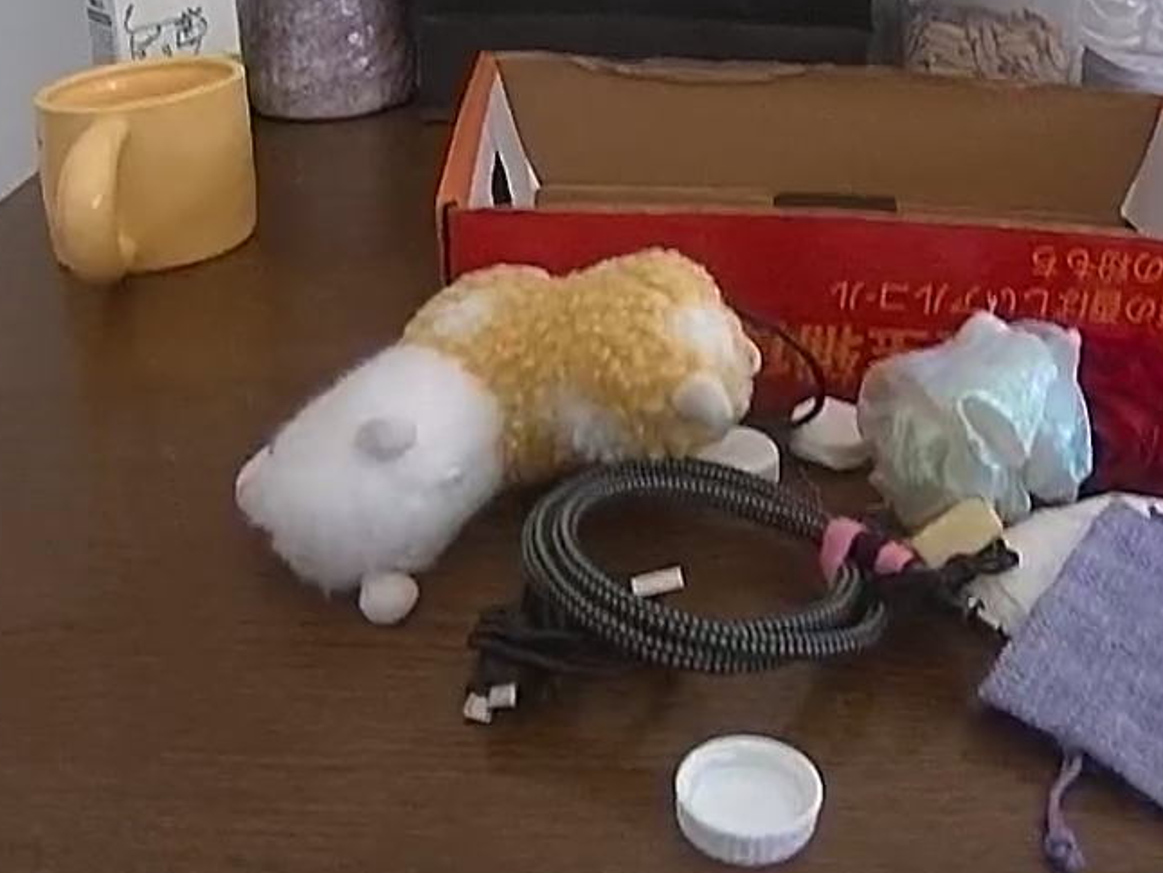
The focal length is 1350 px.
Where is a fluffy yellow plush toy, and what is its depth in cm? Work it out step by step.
Location: (530, 371)
Opposite edges: (270, 539), (717, 288)
Apparent size = sqrt((717 - 270)^2 + (539 - 288)^2) = 513 px
Physical size ≈ 12.9 cm
Depth = focal length * physical size / apparent size = 1350 * 12.9 / 513 = 33.9 cm
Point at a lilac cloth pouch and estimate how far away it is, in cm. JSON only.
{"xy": [1140, 623], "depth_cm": 31.3}
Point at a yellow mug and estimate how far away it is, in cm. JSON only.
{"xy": [141, 152], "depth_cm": 49.9}
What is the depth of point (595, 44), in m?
0.706
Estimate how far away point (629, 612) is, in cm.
28.6
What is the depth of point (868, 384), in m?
0.359
